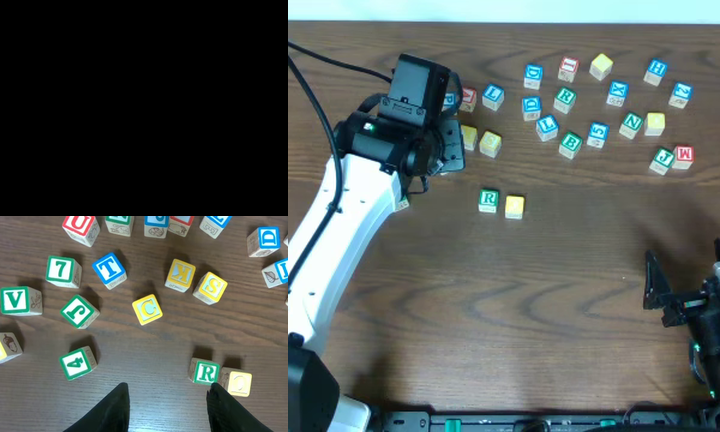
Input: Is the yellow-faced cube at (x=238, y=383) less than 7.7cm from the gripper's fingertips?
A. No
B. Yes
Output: A
